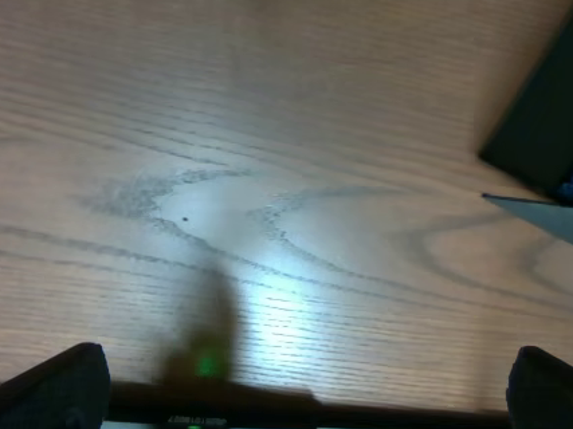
Of the two, the point at (545, 266) and the point at (171, 150), the one nearest the camera is the point at (171, 150).
The scene depth at the point at (79, 83) is 276 millimetres.
The z-distance from the camera to the point at (275, 56) is 276 millimetres.
The point at (79, 83) lies at a distance from the point at (246, 339) of about 219 millimetres.
